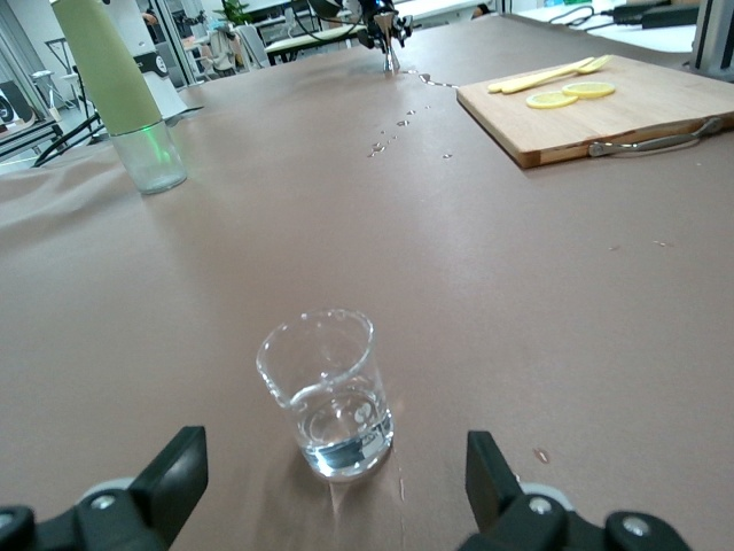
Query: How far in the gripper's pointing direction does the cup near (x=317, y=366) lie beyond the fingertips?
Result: Something like 5.4 centimetres.
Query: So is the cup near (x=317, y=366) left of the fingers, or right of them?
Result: Looks like left.
